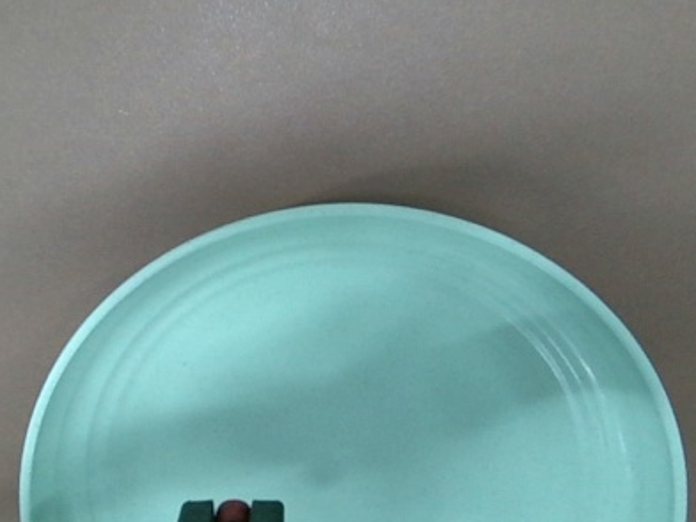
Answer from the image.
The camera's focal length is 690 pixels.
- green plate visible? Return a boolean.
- True
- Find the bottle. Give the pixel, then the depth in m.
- There isn't a bottle in this view.
